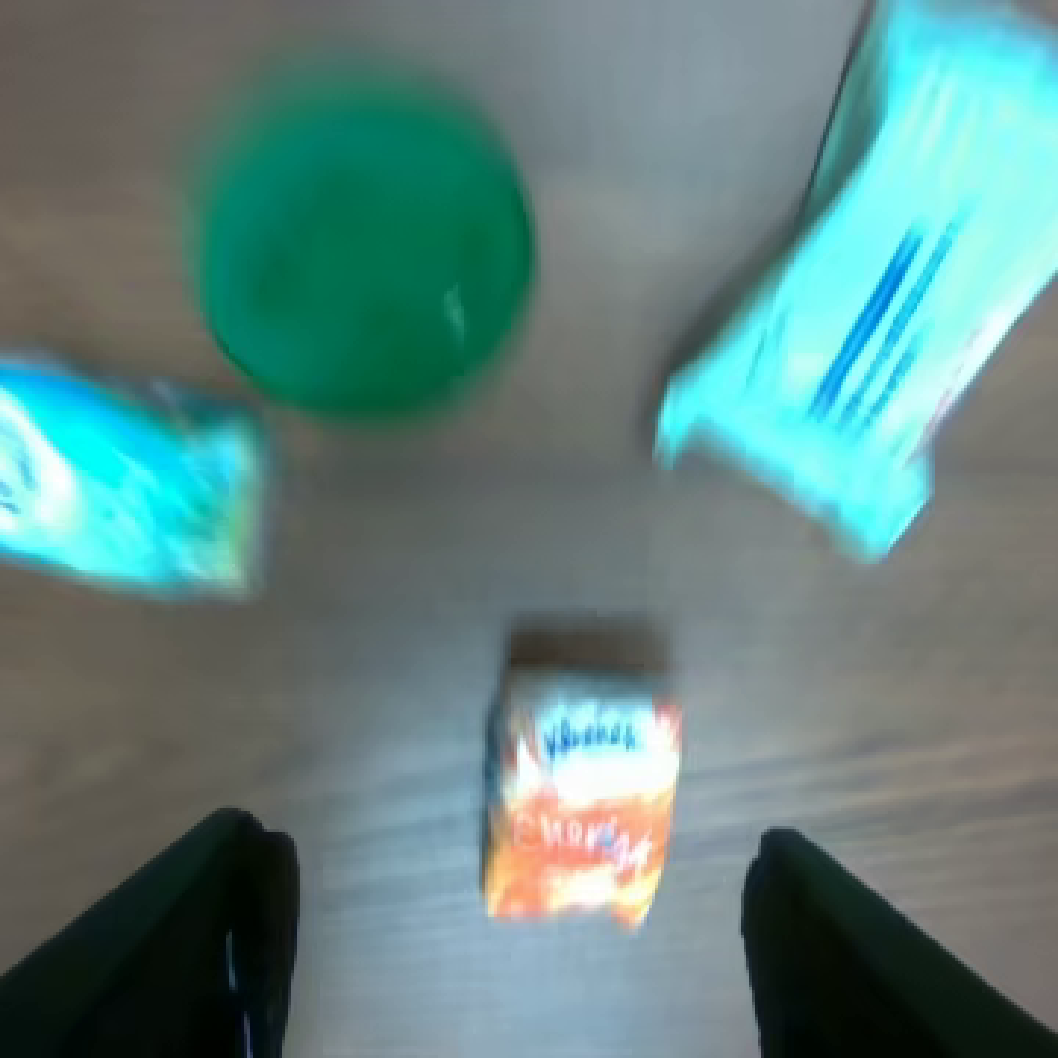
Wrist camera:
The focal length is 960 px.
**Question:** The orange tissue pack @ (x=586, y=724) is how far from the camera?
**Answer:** 254 millimeters

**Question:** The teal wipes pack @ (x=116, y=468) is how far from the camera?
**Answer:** 242 millimeters

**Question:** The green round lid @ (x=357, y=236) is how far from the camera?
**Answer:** 173 millimeters

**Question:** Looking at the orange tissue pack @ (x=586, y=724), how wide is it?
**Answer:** 49 millimeters

